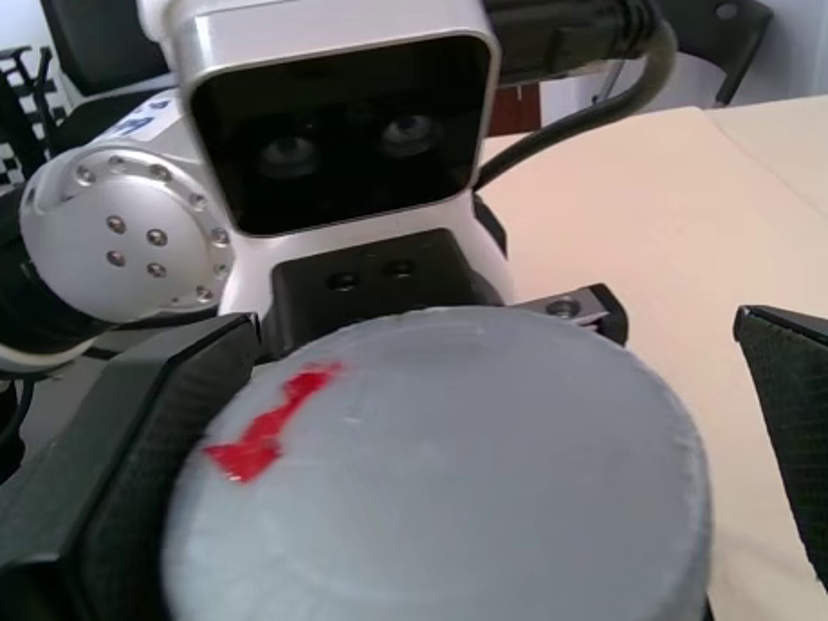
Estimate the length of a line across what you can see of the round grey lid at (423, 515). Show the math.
True size ≈ 4.9 cm
Opposite edges: (170, 515), (709, 515)
Apparent size = 709 - 170 = 539 px
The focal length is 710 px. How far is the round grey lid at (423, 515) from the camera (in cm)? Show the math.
Distance from the camera = focal length · true size / apparent size = 710 · 4.9 / 539 = 6.5 cm
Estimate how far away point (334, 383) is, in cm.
7.3
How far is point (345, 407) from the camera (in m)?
0.070
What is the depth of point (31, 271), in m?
0.212
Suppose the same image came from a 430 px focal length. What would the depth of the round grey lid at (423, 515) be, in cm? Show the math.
Distance from the camera = focal length · true size / apparent size = 430 · 4.9 / 539 = 3.9 cm
